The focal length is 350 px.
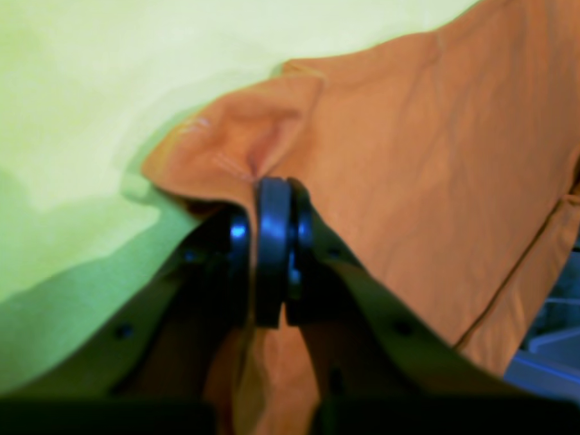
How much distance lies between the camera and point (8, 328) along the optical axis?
0.280 feet

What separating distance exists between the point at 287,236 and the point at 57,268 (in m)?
0.07

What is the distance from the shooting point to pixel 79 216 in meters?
0.09

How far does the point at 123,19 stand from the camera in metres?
0.10

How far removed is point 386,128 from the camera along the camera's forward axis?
0.601 feet

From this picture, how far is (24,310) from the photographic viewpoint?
8.8 cm

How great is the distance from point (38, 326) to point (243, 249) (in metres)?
0.06

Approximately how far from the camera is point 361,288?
0.08 m

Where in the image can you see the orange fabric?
[410,182]

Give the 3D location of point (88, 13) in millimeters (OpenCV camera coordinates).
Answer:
(-54, -55, 91)

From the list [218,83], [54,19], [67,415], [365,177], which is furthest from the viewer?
[365,177]

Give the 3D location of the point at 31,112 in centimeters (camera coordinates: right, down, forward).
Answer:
(-6.6, -2.7, 8.5)

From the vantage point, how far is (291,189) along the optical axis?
11.1 cm

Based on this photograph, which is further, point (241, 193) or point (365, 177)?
point (365, 177)

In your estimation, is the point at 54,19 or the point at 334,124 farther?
the point at 334,124

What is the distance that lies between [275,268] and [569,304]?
1.98 meters

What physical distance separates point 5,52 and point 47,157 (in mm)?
26

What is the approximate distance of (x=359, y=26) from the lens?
163 mm
